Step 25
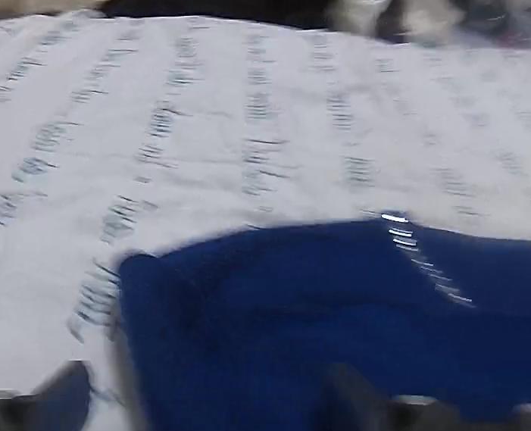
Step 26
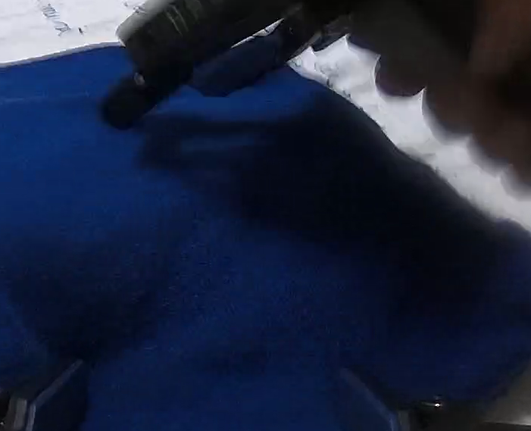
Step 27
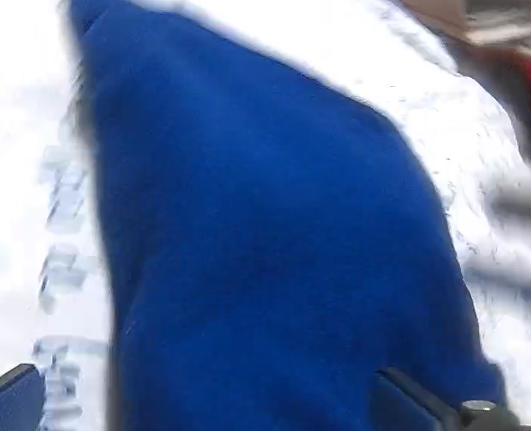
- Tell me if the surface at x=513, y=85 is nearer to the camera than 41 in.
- No
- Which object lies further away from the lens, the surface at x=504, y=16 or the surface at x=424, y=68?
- The surface at x=504, y=16
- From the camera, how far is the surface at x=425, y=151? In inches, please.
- 20.8 in
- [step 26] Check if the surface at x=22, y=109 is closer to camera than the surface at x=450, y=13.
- No
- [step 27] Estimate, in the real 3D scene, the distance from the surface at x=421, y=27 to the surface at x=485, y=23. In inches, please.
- 33.1 in
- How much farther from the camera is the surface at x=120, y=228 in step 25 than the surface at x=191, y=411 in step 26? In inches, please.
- 5.6 in
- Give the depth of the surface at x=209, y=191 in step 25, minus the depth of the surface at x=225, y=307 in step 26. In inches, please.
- 6.3 in
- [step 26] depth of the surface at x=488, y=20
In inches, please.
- 5.4 in
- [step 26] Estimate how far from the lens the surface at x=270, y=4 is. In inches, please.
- 5.7 in
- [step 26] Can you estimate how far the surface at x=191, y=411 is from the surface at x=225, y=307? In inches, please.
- 1.3 in
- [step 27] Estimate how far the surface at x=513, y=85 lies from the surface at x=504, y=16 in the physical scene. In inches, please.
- 9.3 in
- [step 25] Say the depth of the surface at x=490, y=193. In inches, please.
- 14.3 in
